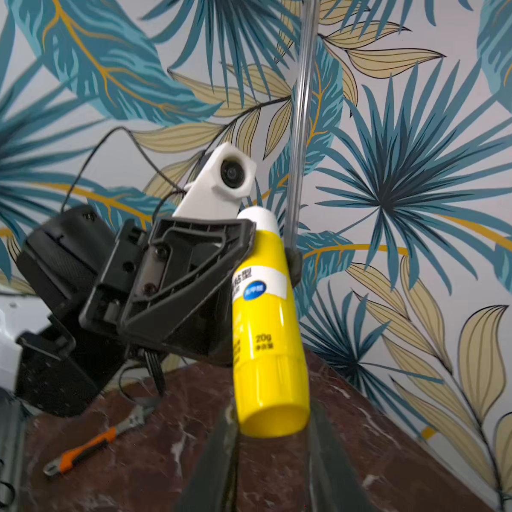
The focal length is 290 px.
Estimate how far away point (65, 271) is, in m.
0.21
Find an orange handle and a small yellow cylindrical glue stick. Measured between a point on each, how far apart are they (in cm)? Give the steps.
Orange handle: at (85, 450), depth ≈ 54.8 cm
Small yellow cylindrical glue stick: at (269, 358), depth ≈ 9.0 cm
Offset across the image ≈ 47.8 cm
Depth offset = 54.8 - 9.0 = 45.8 cm
Distance = sqrt(offset across the image^2 + depth offset^2) = sqrt(47.8^2 + 45.8^2) = 66.2 cm
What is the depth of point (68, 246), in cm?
20.8
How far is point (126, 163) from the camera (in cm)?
63.9
